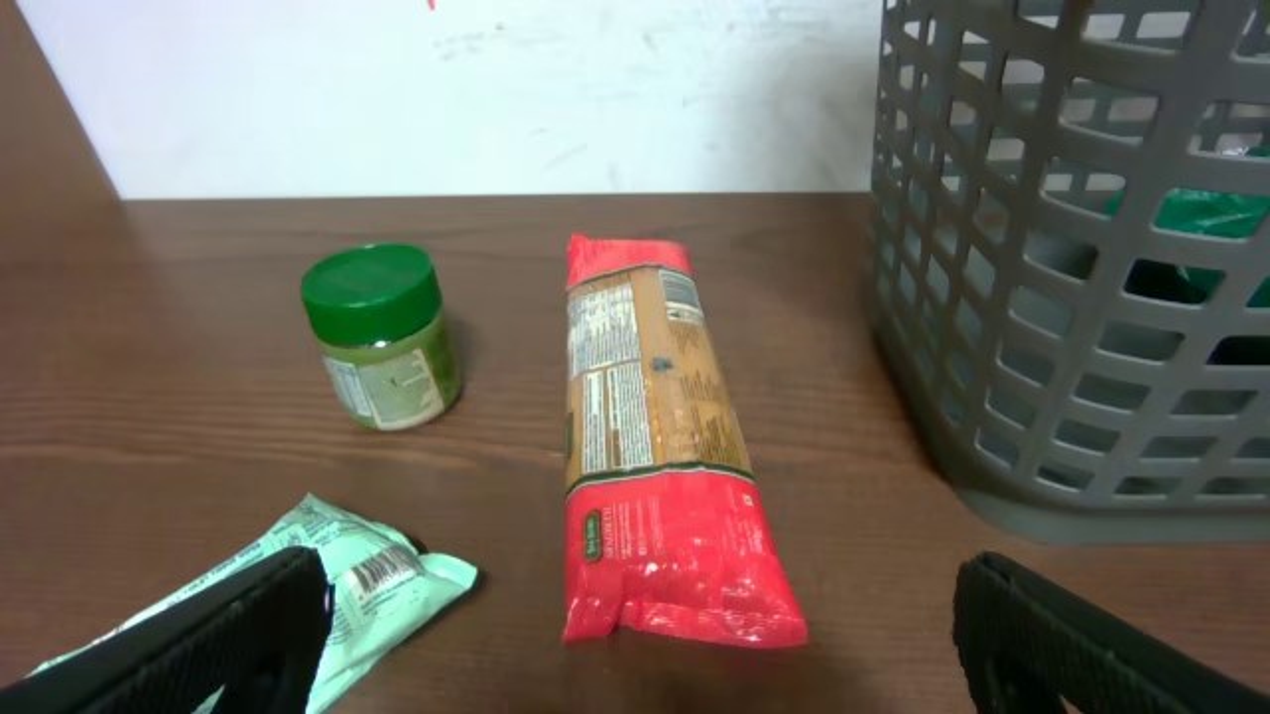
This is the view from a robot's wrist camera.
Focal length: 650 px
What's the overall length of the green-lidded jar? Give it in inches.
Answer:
Approx. 3.9 inches.
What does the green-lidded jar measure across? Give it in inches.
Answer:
Approx. 2.4 inches.
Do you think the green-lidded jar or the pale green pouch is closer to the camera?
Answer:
The pale green pouch.
